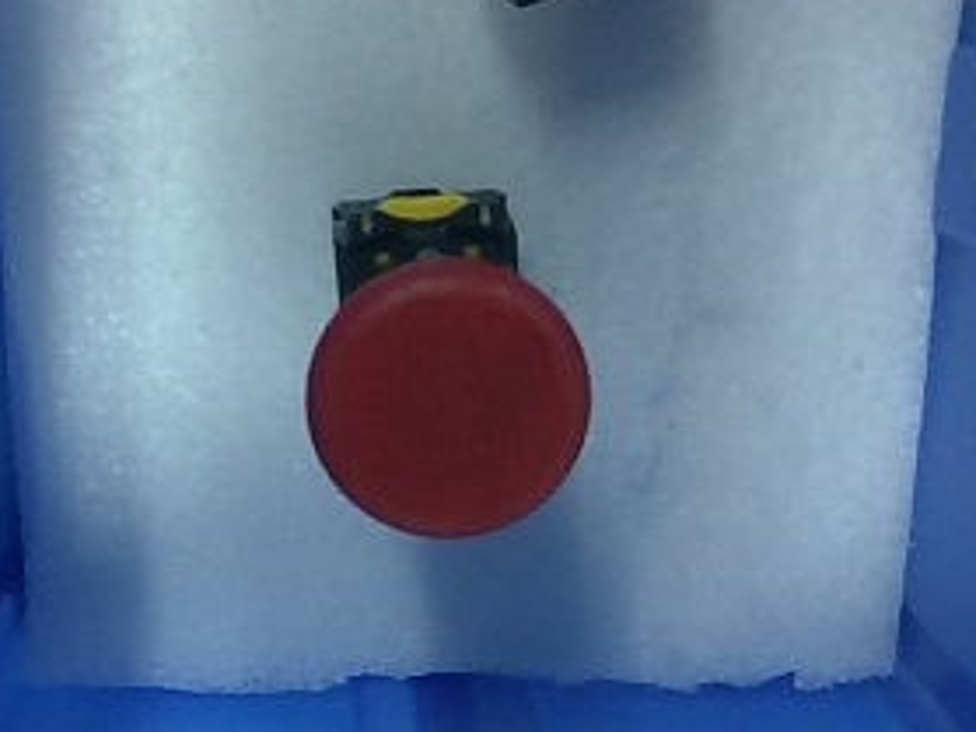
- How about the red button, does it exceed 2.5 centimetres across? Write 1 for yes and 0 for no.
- 1
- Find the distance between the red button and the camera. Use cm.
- 21.4 centimetres
